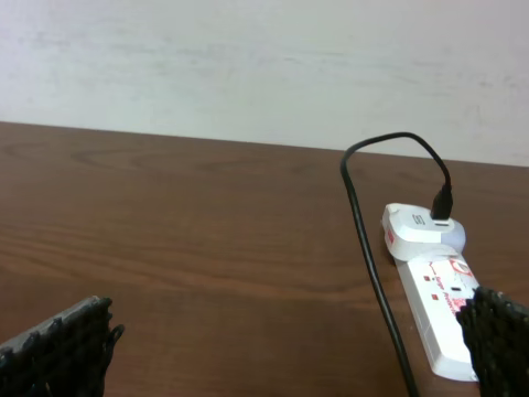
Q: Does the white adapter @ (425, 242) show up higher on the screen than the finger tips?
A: Yes.
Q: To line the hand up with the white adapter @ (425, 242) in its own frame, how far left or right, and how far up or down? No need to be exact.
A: 135 mm right and 104 mm down.
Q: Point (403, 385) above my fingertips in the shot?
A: No.
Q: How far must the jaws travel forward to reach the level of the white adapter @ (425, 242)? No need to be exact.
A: 212 mm.
